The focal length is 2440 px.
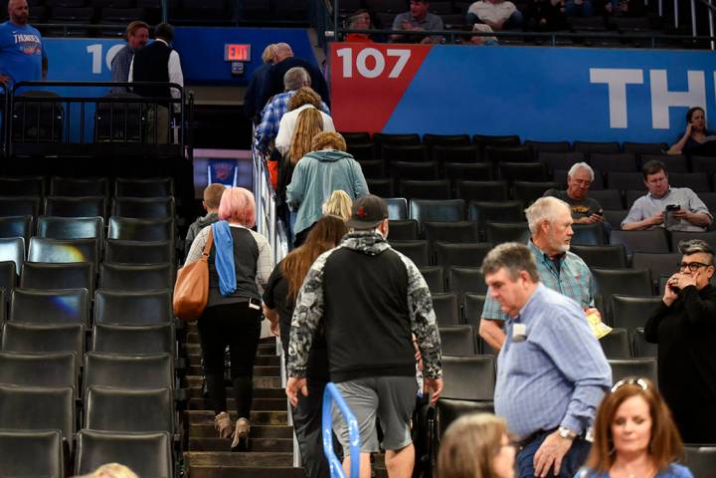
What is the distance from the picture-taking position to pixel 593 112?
2323cm

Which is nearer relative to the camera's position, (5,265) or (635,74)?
(5,265)

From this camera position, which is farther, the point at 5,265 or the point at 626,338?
the point at 5,265

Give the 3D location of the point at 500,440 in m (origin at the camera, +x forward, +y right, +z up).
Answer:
(6.04, 0.35, -0.50)

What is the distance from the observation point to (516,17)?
25.3m

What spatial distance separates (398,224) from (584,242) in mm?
1321

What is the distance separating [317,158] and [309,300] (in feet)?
13.2

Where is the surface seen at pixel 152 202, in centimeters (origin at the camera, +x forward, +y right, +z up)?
(1945, -164, 29)

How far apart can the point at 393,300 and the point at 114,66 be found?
1337 centimetres

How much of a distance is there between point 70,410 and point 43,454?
104 cm

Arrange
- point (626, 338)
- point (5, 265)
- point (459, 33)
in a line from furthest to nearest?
point (459, 33) → point (5, 265) → point (626, 338)

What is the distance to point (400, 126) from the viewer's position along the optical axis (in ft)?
75.3

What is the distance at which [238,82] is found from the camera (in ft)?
90.9

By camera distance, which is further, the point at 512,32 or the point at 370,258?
the point at 512,32

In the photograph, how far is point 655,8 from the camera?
95.7 ft

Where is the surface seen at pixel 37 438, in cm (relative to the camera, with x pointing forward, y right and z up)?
(1175, -154, -96)

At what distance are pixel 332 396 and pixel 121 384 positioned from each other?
14.9 ft

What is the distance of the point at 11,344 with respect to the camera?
14367mm

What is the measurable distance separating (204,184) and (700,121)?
32.8 ft

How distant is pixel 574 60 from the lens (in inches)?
914

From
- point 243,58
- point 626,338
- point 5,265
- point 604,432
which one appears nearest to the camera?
point 604,432

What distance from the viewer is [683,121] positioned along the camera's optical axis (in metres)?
23.3

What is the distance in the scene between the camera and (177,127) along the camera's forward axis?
2389 cm
